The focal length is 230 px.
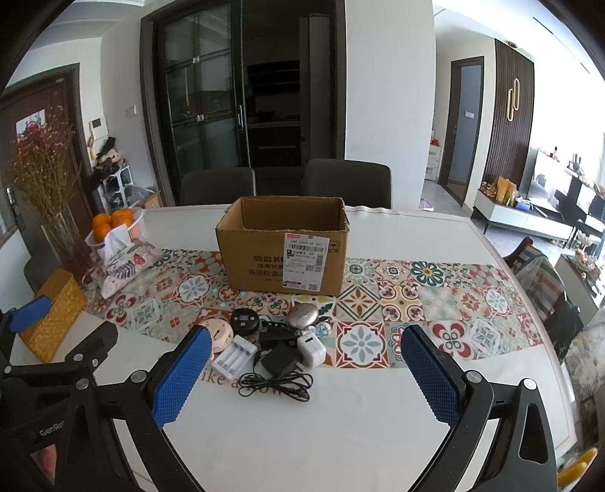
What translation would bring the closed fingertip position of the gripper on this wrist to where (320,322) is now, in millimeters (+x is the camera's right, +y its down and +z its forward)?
(25, 72, 272)

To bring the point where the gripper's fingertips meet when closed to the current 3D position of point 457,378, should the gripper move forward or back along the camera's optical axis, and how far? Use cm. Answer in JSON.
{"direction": "back", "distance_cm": 6.6}

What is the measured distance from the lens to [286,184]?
289.4 centimetres

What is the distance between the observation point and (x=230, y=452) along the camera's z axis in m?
0.236

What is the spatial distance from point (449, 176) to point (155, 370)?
164.49 inches

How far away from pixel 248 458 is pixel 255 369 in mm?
153

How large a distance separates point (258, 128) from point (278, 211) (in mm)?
3205

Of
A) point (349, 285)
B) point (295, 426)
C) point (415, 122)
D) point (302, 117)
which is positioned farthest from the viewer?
point (302, 117)

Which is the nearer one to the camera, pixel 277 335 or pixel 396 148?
pixel 277 335

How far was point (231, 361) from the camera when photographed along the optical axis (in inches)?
13.87

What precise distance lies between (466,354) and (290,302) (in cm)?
37.0

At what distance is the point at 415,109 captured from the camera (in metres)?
1.182

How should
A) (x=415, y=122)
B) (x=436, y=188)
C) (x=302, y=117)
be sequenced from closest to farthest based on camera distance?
1. (x=415, y=122)
2. (x=302, y=117)
3. (x=436, y=188)

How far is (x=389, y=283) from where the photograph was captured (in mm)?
502

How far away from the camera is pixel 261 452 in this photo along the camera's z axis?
24.1 cm

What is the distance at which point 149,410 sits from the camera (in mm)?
49

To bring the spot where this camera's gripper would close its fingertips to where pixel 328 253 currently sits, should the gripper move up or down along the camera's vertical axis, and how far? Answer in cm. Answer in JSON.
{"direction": "up", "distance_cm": 4.9}

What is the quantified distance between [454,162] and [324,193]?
3.336 meters

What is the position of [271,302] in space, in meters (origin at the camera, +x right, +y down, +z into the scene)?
(-0.069, 0.084, 0.466)

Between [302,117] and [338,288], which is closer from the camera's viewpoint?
[338,288]

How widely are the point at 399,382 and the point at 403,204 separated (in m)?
1.591

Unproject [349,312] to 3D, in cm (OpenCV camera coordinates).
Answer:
(8.5, 10.0, 44.2)

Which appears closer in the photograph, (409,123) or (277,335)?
(277,335)

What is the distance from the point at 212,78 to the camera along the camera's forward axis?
124.1 cm

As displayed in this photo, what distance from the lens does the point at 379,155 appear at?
1435mm

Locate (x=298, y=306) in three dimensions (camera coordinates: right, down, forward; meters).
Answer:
(-0.013, 0.084, 0.420)

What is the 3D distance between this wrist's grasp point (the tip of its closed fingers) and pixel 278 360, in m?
0.241
